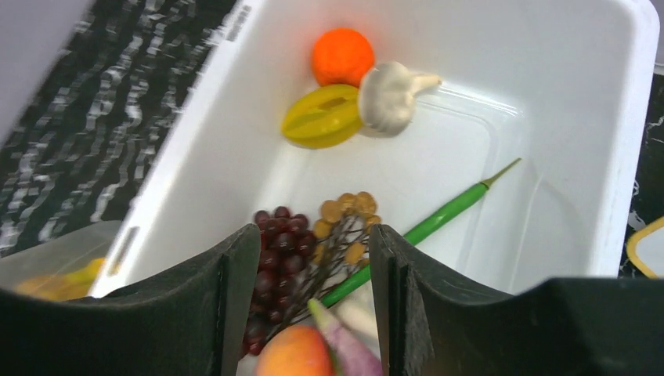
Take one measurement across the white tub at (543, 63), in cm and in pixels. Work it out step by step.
Actual size ≈ 33.6 cm
Edges: (163, 148), (639, 143)
Apparent size = √((639 − 163)² + (148 − 143)²) = 476 px
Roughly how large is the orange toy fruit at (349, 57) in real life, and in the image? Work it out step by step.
Actual size ≈ 6.8 cm
Edges: (312, 56), (374, 58)
Apparent size = √((374 − 312)² + (58 − 56)²) = 62 px
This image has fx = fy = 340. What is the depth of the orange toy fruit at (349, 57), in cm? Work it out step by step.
Distance from the camera = focal length × actual size / apparent size = 340 × 6.8 / 62 = 37.3 cm
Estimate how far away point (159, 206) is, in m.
0.254
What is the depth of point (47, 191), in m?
0.448
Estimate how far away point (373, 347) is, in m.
0.312
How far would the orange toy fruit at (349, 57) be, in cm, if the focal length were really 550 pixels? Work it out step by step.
Distance from the camera = focal length × actual size / apparent size = 550 × 6.8 / 62 = 60.3 cm
